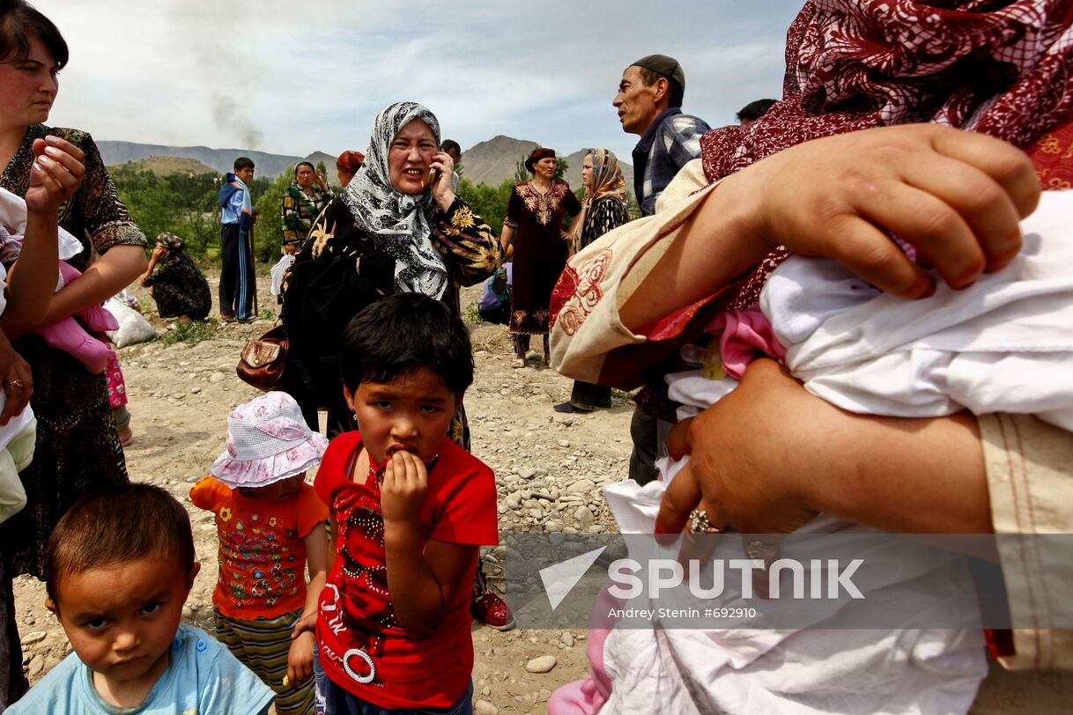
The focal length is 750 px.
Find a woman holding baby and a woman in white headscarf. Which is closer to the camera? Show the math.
Woman holding baby: pixel (93, 217), depth ≈ 198.1 cm
Woman in white headscarf: pixel (385, 261), depth ≈ 232.0 cm
Depths: 198.1 < 232.0
Closer: woman holding baby
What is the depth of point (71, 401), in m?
1.938
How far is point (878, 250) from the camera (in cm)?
115.4
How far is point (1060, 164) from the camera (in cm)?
119.0
